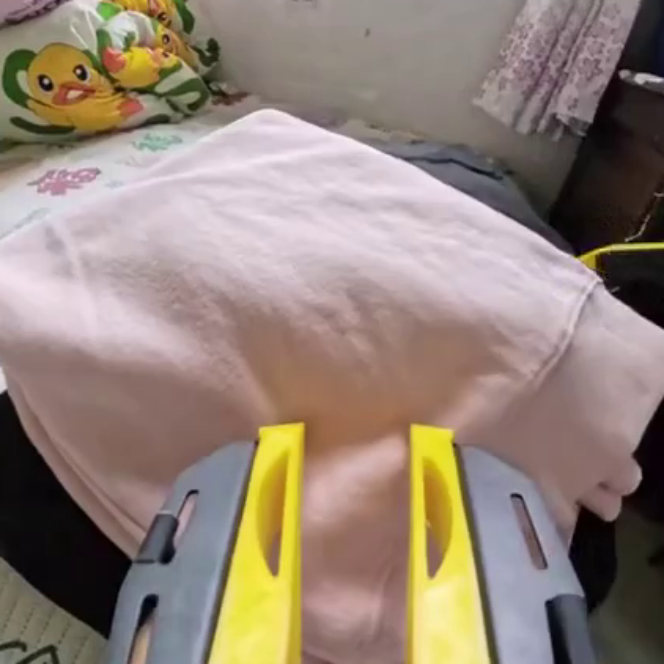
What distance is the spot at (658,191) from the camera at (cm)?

51.7

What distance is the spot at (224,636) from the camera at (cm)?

6.0

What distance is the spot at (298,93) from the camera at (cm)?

118.0

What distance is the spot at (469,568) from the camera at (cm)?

7.1

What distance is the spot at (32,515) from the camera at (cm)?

19.0

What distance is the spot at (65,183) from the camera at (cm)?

65.5

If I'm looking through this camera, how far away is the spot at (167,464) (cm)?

17.1

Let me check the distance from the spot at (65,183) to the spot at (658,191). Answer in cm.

90.7

